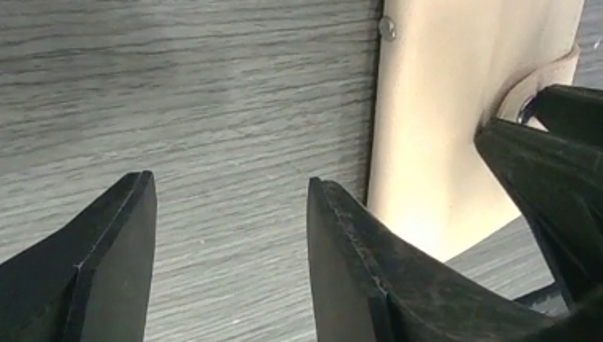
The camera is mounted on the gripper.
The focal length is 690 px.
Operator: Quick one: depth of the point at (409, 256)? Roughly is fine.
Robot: Roughly 10 centimetres
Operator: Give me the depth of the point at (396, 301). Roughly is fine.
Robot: Roughly 8 centimetres
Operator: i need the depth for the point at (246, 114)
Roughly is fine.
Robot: Roughly 18 centimetres
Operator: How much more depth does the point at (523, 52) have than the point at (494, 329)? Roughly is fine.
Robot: Roughly 14 centimetres
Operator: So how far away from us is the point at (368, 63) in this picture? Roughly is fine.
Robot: Roughly 20 centimetres
